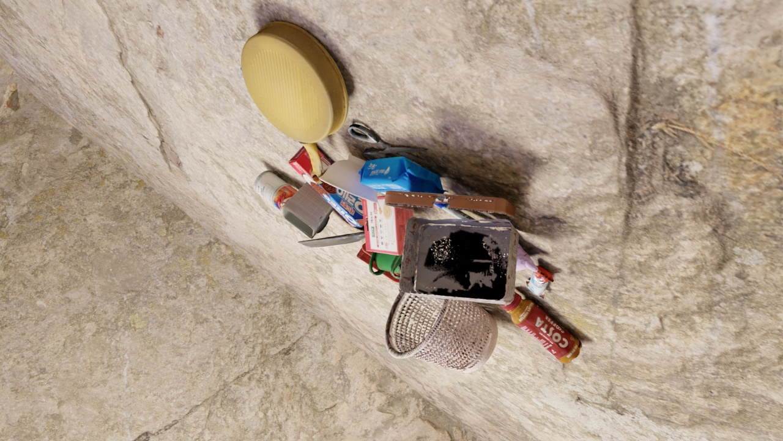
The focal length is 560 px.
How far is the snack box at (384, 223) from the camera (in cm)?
110.6
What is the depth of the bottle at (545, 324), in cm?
110.5
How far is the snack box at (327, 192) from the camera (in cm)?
120.0
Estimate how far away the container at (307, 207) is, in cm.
129.2
